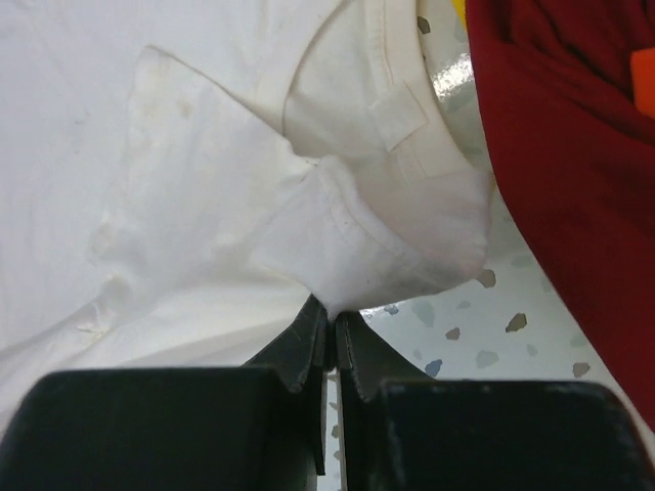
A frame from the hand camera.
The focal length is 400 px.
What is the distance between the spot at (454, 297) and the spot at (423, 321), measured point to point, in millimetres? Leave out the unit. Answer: 27
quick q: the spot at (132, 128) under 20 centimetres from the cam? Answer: nope
